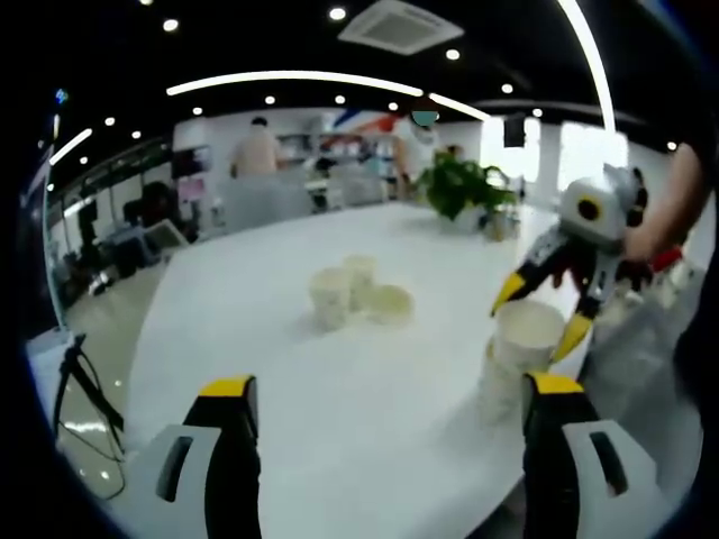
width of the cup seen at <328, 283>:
6cm
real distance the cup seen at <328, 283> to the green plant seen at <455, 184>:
59cm
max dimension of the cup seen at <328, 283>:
10cm
